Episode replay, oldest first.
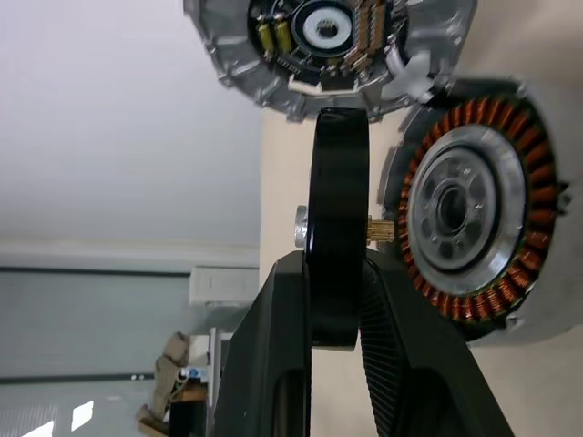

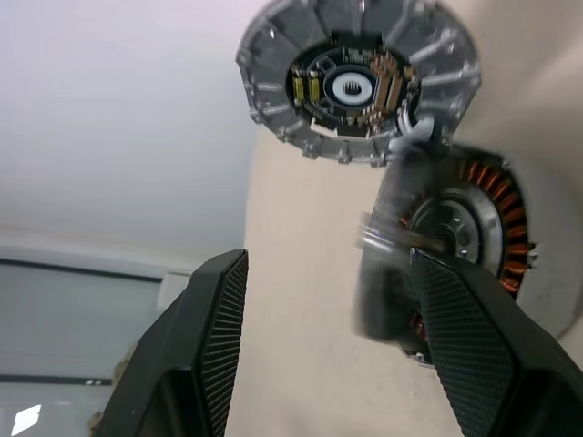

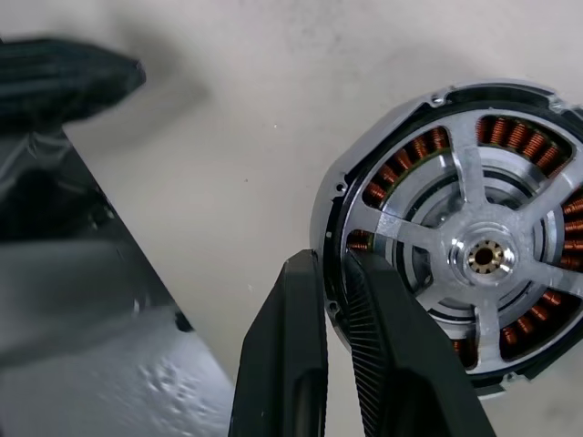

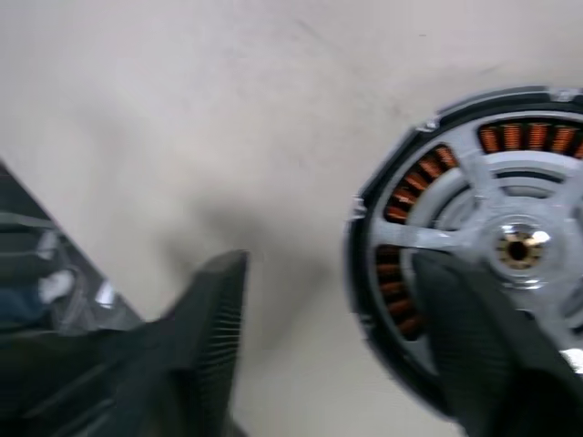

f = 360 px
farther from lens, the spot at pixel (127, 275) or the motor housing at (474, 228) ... The spot at pixel (127, 275).
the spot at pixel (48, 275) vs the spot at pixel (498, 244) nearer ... The spot at pixel (498, 244).
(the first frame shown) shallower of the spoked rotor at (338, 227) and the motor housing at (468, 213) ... The spoked rotor.
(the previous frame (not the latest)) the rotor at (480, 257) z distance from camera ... 8.7 cm.
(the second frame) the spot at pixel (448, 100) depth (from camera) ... 13.7 cm.
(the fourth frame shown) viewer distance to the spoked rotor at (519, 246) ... 9.5 cm.
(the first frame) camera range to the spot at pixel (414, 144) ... 15.6 cm.
